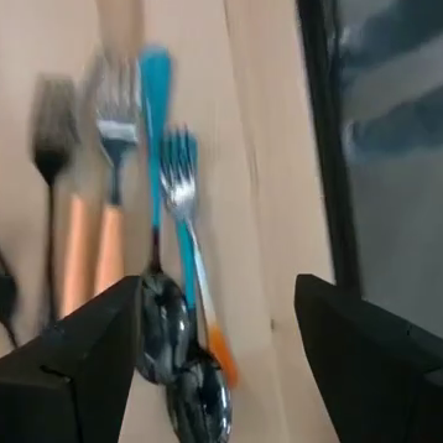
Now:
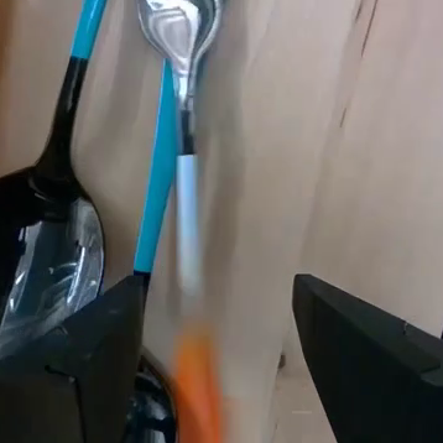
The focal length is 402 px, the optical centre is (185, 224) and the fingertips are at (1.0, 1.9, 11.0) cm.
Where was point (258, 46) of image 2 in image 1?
[216, 200]
